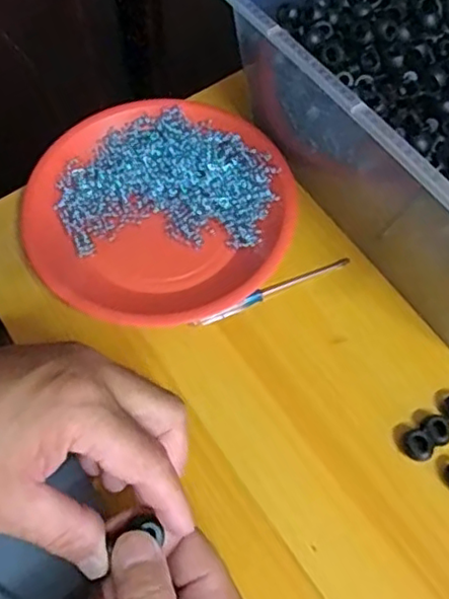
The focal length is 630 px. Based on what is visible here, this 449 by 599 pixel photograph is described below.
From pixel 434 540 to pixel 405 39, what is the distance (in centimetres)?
31.5

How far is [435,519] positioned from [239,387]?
12.8 cm

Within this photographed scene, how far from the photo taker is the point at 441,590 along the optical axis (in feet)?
1.21

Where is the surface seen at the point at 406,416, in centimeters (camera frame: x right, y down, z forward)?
(11.0, 6.9, 41.3)

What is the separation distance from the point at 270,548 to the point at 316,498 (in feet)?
0.13

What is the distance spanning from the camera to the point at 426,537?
0.38 m

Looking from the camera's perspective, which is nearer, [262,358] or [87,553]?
[87,553]

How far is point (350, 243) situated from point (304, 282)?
0.05 metres

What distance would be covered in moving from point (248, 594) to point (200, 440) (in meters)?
0.08

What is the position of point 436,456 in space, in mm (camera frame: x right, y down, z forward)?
(122, 89, 399)

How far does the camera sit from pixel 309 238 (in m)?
0.46

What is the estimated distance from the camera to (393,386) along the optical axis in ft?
1.38

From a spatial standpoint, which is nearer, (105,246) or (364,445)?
(364,445)

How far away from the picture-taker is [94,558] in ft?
0.97

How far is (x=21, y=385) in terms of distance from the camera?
27.0cm

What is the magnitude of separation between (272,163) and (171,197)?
7.9cm

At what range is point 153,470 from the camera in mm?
287

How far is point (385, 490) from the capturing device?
1.287 feet

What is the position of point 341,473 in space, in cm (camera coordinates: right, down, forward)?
(6.7, 10.0, 39.6)

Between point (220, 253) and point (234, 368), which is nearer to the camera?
point (234, 368)

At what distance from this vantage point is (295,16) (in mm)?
430

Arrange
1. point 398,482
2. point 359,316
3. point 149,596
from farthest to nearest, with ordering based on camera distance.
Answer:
1. point 359,316
2. point 398,482
3. point 149,596

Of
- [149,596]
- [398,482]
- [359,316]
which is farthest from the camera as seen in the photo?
[359,316]
